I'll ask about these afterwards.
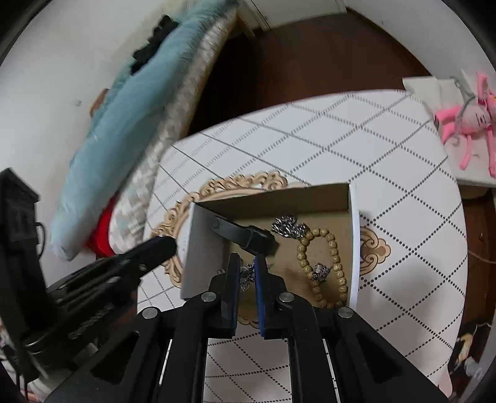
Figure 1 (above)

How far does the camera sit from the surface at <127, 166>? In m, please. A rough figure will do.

0.44 metres

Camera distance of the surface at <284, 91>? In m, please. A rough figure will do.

0.91 metres

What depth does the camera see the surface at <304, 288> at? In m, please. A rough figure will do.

0.20 metres

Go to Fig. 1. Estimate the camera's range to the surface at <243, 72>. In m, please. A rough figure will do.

1.17 metres

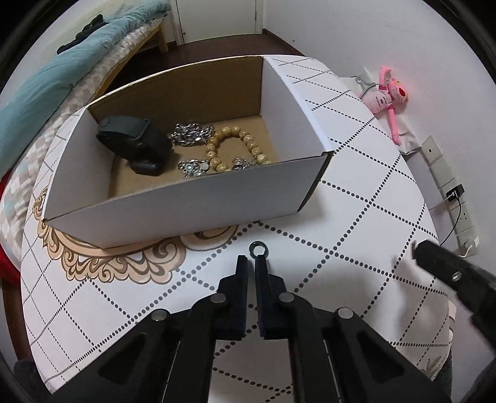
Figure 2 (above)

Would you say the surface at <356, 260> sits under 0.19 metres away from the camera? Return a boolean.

True

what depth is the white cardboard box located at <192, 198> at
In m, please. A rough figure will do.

0.09 metres

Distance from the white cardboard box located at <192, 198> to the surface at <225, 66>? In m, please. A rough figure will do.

0.12 metres

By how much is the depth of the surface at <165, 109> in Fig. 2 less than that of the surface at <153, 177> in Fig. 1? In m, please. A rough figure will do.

0.31 metres

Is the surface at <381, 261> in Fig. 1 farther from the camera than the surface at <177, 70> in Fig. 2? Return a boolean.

True

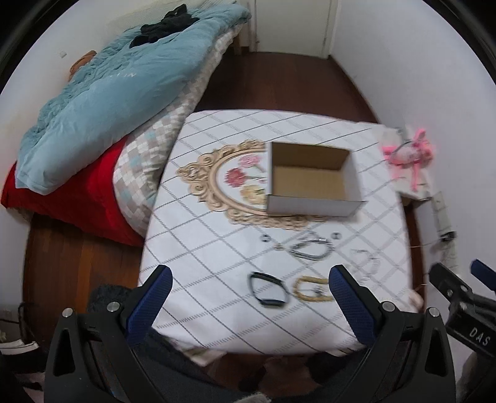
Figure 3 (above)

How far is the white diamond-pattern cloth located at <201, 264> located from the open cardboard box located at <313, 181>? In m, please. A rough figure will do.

0.28 metres

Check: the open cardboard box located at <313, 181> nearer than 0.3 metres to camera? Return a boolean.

False

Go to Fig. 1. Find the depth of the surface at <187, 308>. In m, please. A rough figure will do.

0.07 metres

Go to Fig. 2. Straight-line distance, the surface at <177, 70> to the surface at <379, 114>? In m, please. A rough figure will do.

0.76 metres

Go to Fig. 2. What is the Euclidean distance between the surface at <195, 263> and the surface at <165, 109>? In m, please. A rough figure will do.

0.14 metres

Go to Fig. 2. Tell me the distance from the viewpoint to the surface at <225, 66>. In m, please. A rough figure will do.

0.13 metres

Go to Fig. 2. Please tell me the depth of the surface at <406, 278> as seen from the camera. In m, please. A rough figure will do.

0.12 metres

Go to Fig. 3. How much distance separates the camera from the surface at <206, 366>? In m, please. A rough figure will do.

0.27 metres

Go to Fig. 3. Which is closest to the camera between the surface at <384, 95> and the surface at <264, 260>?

The surface at <264, 260>

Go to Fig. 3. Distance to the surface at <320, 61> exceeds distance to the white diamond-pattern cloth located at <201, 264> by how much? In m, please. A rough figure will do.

1.26 metres

